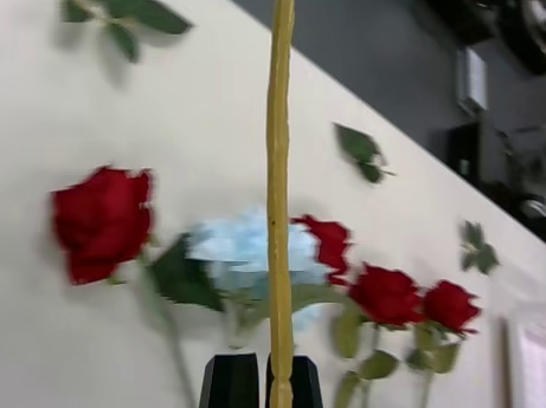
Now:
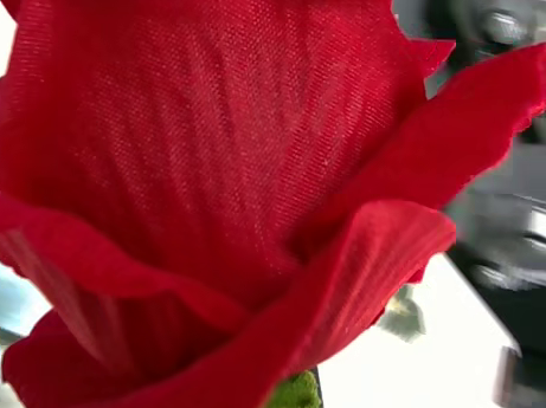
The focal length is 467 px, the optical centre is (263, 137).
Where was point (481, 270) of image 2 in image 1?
[527, 204]
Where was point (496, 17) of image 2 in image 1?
out of view
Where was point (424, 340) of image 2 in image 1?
[501, 269]
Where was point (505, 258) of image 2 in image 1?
[545, 188]
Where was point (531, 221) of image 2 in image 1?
out of view
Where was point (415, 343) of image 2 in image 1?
[495, 273]
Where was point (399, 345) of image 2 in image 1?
[485, 277]
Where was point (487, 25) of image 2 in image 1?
out of view
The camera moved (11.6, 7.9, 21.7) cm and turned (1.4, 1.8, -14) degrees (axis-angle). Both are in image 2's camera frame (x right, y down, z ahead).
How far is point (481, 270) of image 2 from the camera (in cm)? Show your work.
In image 1: (527, 204)
Lens distortion: small
Without the rotation = (527, 204) rotated by (-1.4, -1.8, 14) degrees = (484, 274)
Shift in y = 274 - 270 = 4 px, too small to triangulate
Depth ≈ 223.3 cm
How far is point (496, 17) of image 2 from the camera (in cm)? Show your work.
In image 1: out of view, so can't triangulate
Depth ≈ 260.7 cm
